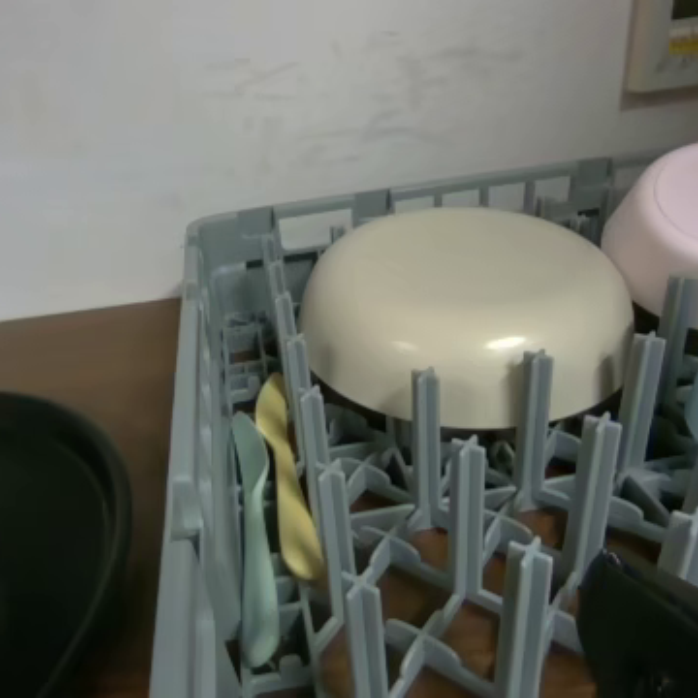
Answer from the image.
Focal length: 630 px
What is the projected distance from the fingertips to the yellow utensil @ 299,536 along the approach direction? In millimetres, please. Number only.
157

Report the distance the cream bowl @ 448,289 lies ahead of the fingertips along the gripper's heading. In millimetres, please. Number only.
249

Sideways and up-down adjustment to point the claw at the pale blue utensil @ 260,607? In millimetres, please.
left 13 / down 136

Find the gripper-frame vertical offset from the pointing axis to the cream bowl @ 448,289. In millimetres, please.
down 41

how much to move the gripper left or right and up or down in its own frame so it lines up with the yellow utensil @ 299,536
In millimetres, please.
right 3 / down 129

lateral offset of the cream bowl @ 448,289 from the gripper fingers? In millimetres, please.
right 83

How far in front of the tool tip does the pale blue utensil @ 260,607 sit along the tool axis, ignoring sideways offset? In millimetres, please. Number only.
120

